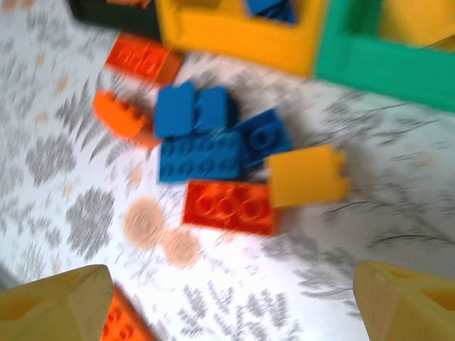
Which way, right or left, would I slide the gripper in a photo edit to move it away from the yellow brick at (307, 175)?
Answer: left
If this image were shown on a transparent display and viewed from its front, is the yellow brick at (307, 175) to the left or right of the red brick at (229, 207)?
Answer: right
